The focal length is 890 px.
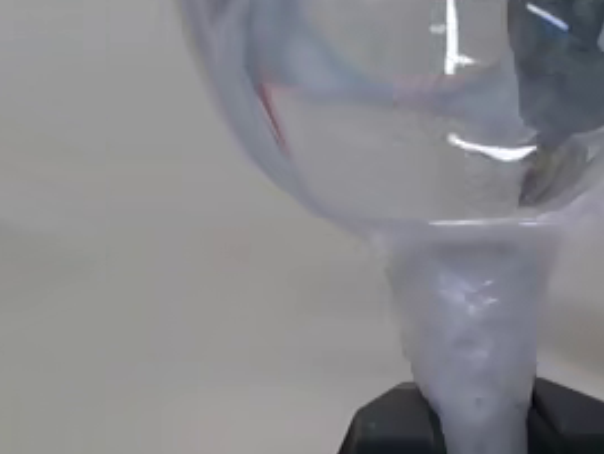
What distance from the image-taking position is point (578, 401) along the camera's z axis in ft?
0.262

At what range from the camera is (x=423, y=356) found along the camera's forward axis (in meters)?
0.088

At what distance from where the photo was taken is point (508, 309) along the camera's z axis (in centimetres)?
9.5

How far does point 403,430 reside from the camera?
2.97 inches
